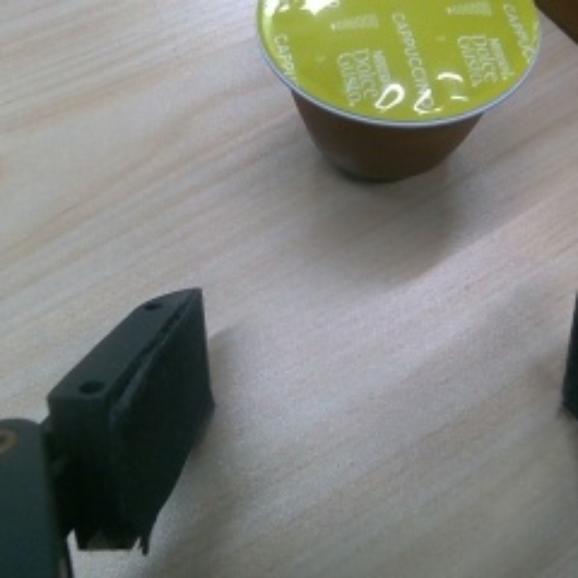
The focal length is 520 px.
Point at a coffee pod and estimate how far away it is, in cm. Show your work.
Location: (396, 68)
Edge pixels: (292, 90), (514, 90)
Size in the image = 514 - 292 = 222 px
Actual size ≈ 4.0 cm
Distance from the camera = focal length * actual size / size in the image = 520 * 4.0 / 222 = 9.4 cm
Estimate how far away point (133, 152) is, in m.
0.130
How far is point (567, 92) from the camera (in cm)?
14.3
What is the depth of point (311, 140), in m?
0.134
